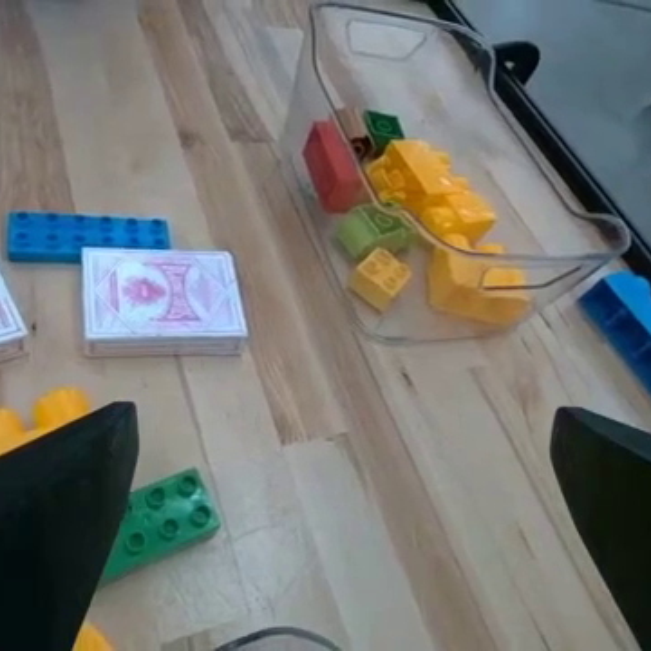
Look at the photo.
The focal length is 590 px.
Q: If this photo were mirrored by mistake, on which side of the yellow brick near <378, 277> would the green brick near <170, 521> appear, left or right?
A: Right
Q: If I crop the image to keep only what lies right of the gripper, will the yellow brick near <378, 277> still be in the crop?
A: Yes
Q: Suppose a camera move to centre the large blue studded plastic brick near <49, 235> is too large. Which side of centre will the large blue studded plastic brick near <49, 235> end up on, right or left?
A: Right
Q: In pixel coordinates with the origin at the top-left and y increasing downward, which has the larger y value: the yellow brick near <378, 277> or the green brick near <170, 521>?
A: The green brick
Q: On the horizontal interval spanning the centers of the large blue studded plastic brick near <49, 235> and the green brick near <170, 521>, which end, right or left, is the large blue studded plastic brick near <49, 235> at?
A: Left
